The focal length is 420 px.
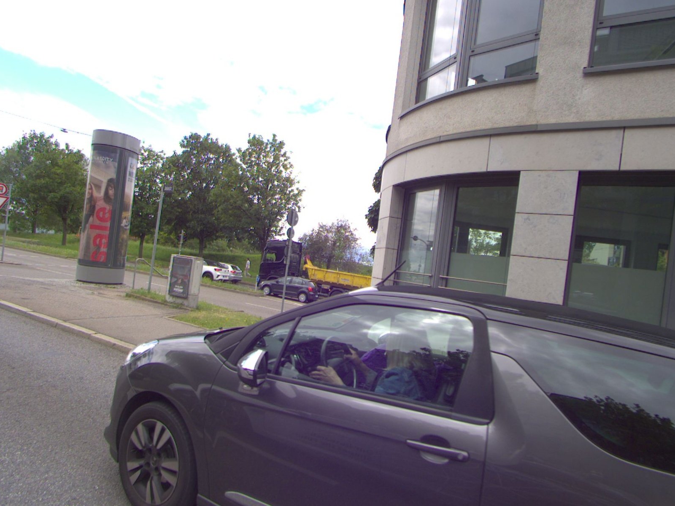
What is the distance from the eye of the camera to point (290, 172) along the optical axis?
35.0 metres

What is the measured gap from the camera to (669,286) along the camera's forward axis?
179 inches

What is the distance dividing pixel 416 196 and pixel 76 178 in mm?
43311

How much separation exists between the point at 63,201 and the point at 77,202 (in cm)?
364

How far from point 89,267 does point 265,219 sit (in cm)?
2027

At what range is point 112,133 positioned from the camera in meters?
13.2

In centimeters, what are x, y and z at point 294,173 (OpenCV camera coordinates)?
(-343, -607, 3335)

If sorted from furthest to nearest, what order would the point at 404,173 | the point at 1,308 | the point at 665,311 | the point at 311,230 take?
the point at 311,230, the point at 1,308, the point at 404,173, the point at 665,311

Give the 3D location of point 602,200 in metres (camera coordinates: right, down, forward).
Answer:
(4.27, -0.82, 6.89)

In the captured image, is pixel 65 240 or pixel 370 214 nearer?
pixel 370 214

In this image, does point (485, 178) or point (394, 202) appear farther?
point (394, 202)

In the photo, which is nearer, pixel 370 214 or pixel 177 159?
pixel 370 214

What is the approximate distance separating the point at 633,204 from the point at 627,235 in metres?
3.31

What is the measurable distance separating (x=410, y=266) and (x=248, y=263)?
1511 inches

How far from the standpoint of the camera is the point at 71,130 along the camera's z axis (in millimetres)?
35470

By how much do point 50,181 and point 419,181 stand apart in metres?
43.3

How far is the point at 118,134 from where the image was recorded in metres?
13.3

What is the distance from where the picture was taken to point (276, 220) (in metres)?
32.3

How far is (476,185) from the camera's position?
573 cm

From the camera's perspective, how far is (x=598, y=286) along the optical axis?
4.89 m

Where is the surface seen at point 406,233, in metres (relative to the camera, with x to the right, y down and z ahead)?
(1.15, -0.31, 6.99)

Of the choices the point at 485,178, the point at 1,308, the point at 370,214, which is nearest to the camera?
the point at 485,178

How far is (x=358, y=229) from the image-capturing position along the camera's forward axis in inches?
1594
